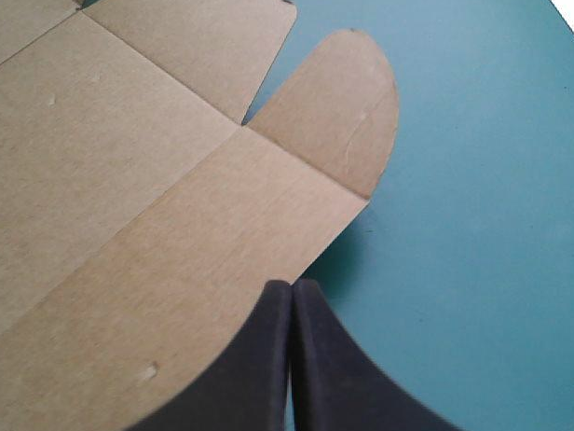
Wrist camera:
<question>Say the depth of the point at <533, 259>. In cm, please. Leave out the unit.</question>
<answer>28.5</answer>
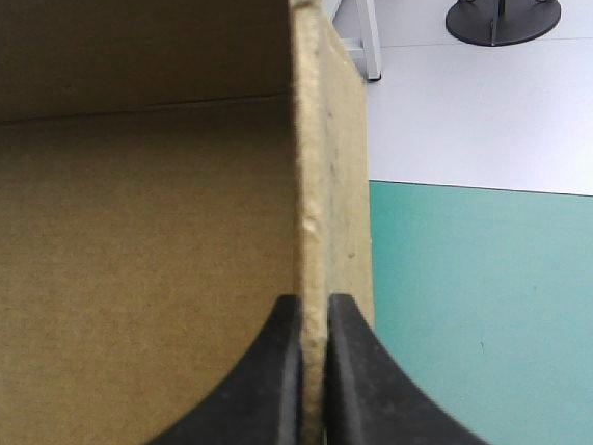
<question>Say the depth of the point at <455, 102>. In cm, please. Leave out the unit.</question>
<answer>215.5</answer>
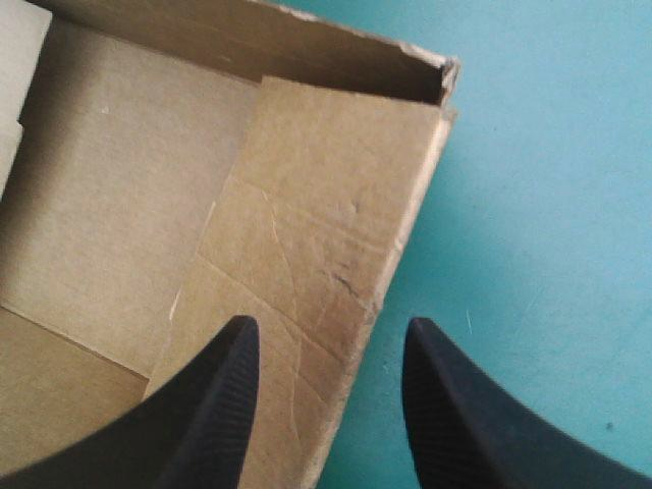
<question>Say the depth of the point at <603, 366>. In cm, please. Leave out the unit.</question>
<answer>22.5</answer>
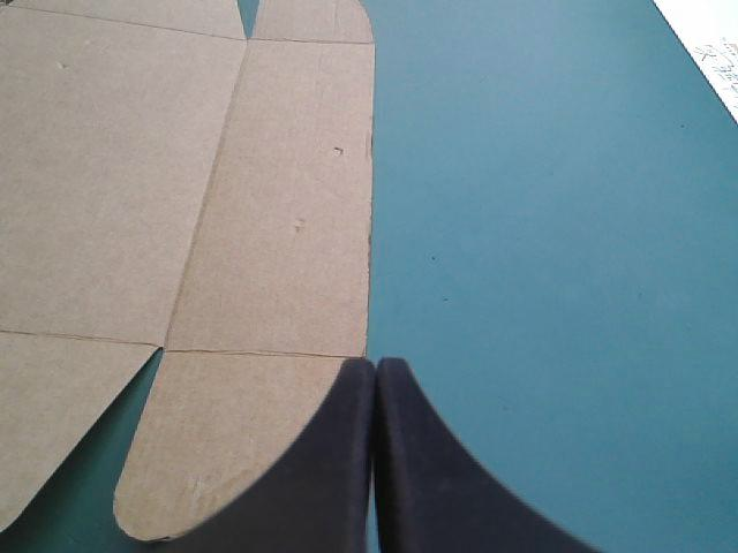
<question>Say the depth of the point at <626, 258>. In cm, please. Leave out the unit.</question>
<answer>31.9</answer>
